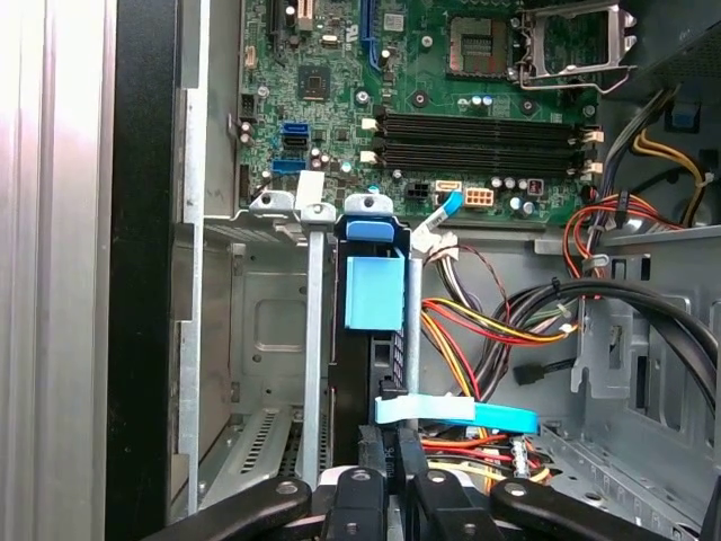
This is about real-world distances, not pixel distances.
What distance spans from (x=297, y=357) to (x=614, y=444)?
21.5 centimetres

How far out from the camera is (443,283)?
12.43 inches

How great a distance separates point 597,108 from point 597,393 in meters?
0.196

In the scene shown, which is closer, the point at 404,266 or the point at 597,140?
the point at 404,266

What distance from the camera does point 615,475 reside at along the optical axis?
0.246 metres

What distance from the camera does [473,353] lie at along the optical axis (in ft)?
1.038

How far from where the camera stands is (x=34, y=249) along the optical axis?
30.7 centimetres

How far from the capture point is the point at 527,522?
9.7 cm

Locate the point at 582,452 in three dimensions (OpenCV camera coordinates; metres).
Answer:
(0.146, 0.115, 0.289)

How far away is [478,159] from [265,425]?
0.725 ft

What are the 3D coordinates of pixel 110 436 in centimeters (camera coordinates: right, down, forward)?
(-7.9, 5.0, 13.9)

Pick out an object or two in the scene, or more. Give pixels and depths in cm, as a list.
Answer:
- motherboard [451,91]: 30.3 cm
- disk [374,295]: 16.0 cm
- drive cage [254,339]: 31.2 cm

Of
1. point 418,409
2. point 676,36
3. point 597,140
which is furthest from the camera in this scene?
point 597,140

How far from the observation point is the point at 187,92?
0.476ft

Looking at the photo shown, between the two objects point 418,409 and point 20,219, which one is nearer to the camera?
point 418,409

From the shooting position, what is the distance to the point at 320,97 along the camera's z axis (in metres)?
0.297

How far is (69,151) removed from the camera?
0.307m

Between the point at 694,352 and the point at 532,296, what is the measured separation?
0.086 metres
